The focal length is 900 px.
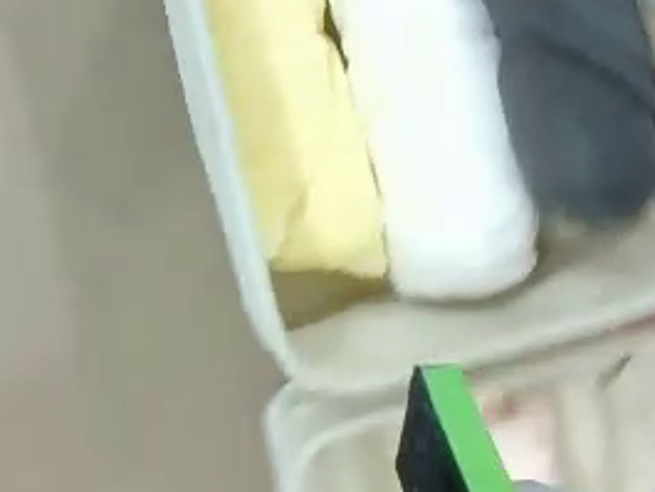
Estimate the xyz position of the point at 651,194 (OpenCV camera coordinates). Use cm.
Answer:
(15.1, -2.2, 39.9)

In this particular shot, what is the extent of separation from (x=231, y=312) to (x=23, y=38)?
19.6cm

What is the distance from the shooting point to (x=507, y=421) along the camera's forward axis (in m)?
0.46

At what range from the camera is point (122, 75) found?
0.49 meters

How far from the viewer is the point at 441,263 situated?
0.44 m

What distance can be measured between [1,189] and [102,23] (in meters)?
0.11

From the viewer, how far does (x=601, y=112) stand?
15.59 inches

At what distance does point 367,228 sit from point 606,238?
0.410 ft

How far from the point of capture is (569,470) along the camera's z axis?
0.52 m

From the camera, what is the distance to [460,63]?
0.43 m

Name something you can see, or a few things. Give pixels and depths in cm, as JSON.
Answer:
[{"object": "grey towel", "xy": [559, 13], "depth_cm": 39.8}]

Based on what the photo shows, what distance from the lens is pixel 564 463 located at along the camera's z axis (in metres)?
0.52

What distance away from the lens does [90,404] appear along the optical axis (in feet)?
1.63

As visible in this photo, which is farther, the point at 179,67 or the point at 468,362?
the point at 179,67

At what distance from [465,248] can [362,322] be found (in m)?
0.07

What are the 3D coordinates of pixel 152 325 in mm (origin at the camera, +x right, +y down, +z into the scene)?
(-98, 45, 498)

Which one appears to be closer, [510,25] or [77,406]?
[510,25]

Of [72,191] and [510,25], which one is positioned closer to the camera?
[510,25]
